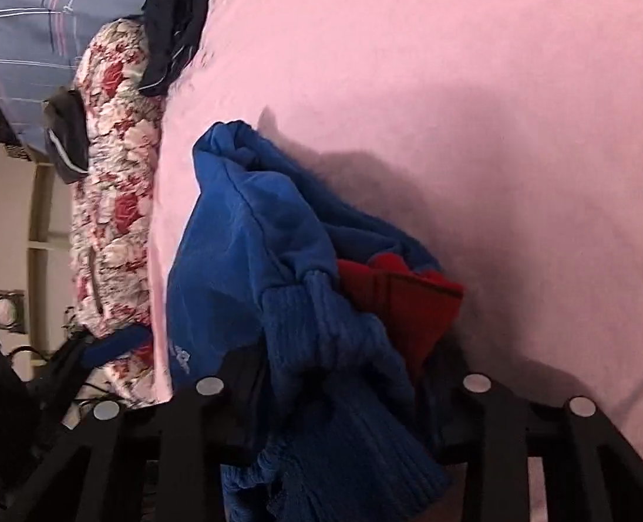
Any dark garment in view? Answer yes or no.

Yes.

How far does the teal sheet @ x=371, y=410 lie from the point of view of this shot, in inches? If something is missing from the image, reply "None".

None

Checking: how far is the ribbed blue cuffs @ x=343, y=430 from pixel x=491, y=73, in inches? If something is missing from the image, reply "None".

I'd say 4.5 inches.

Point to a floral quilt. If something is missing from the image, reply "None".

x=114, y=195

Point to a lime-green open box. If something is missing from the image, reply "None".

None

